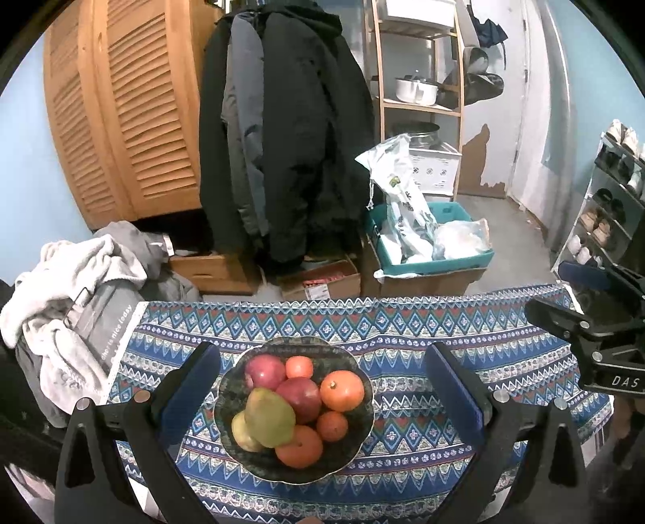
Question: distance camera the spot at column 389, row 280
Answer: The camera is separated from the spot at column 389, row 280 by 0.626 meters.

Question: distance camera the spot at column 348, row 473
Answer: The camera is separated from the spot at column 348, row 473 by 0.266 meters.

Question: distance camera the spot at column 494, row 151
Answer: The camera is separated from the spot at column 494, row 151 by 1.320 meters.

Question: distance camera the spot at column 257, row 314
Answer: The camera is separated from the spot at column 257, row 314 by 0.473 meters.

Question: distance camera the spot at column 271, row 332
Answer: The camera is separated from the spot at column 271, row 332 by 0.455 meters.

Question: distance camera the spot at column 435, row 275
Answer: The camera is separated from the spot at column 435, row 275 by 0.614 meters.

